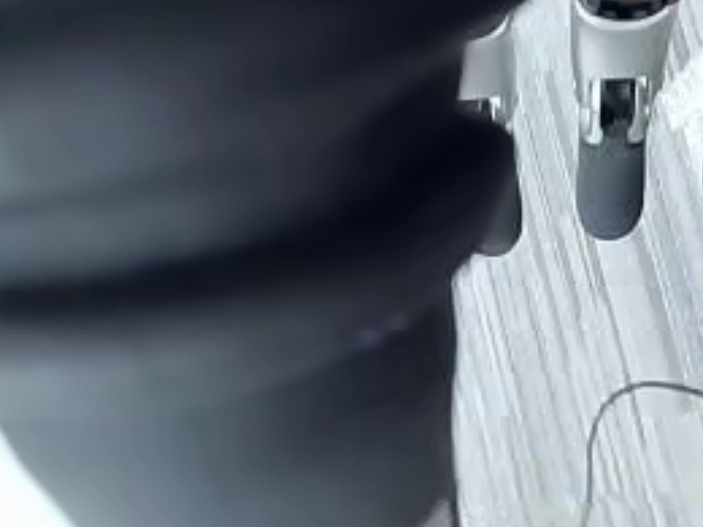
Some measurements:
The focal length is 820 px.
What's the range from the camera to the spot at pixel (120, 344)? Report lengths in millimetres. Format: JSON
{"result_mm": 61}
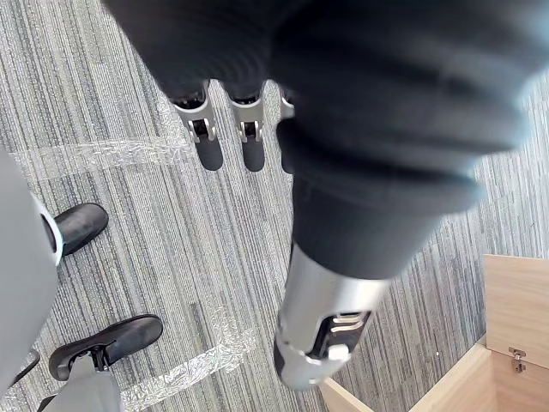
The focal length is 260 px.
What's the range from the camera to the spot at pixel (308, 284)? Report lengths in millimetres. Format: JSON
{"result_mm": 67}
